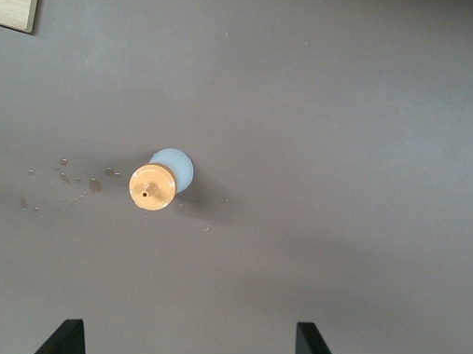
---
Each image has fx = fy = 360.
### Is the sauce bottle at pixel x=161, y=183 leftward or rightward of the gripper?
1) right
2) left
2

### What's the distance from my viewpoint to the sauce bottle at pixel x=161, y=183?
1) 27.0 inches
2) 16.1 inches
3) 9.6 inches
2

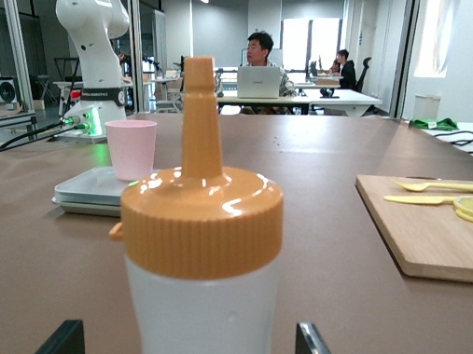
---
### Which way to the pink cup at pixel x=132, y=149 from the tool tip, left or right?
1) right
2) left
2

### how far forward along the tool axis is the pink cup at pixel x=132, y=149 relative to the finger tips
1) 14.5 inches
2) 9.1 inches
1

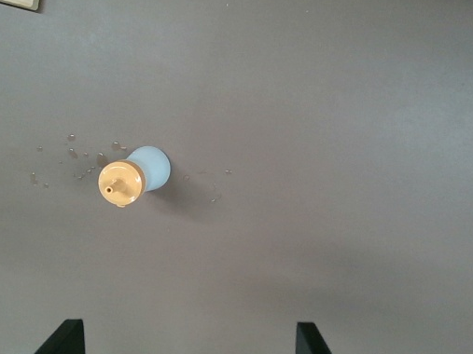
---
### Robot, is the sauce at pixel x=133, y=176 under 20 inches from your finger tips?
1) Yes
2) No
1

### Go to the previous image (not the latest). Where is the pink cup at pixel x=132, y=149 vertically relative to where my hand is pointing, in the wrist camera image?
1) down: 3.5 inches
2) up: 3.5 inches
2

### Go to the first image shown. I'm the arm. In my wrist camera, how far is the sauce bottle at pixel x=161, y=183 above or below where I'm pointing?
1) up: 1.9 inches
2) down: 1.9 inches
1

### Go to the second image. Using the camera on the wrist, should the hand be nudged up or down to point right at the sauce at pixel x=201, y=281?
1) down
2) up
2

